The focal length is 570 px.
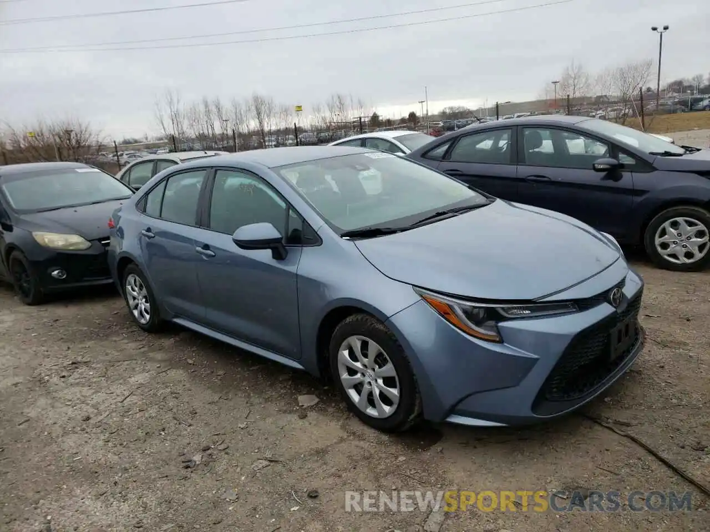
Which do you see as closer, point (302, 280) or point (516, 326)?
point (516, 326)

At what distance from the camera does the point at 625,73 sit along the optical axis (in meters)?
29.0

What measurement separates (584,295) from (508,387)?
0.60 m

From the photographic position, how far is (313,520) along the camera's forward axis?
2.57m

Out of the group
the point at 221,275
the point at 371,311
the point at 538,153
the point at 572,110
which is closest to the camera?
the point at 371,311

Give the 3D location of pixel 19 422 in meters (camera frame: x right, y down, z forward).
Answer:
(-2.25, 1.05, 3.79)

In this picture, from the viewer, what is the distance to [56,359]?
4820mm

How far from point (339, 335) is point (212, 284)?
4.34 feet

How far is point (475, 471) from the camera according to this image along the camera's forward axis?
110 inches

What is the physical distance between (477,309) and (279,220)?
149 cm

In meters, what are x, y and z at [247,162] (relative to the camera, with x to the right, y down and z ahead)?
(-0.76, -0.74, 4.00)

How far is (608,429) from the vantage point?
9.85ft

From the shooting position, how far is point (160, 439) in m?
3.40

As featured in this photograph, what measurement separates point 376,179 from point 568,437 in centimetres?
206

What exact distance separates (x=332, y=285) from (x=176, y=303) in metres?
1.95

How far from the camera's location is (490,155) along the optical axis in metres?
6.61

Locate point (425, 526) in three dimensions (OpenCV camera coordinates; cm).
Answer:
(31, 113, 246)

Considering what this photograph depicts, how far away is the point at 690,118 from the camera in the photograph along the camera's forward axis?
31.4 meters

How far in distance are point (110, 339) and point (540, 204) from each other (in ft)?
15.1

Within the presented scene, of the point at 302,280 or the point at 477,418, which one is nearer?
the point at 477,418

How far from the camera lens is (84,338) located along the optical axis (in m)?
5.29

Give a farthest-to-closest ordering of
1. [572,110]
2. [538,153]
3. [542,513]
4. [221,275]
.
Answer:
[572,110], [538,153], [221,275], [542,513]
